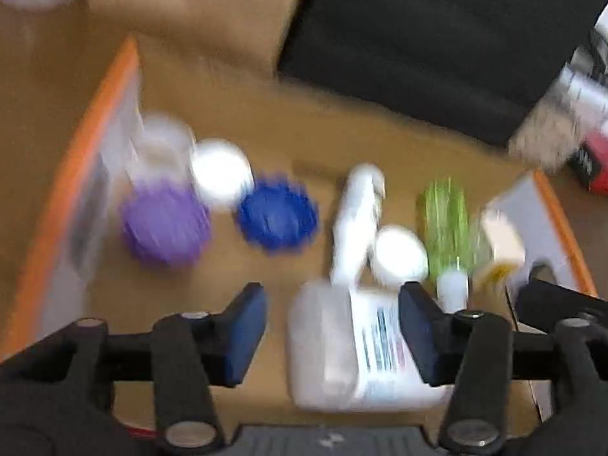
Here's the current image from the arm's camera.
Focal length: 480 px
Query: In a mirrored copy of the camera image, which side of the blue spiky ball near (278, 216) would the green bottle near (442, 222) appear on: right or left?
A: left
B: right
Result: A
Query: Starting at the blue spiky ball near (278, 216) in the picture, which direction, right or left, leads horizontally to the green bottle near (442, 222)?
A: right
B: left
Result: A
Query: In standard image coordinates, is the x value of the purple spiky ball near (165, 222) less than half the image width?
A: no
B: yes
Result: B
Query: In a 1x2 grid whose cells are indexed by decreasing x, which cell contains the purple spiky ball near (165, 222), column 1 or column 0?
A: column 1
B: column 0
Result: A
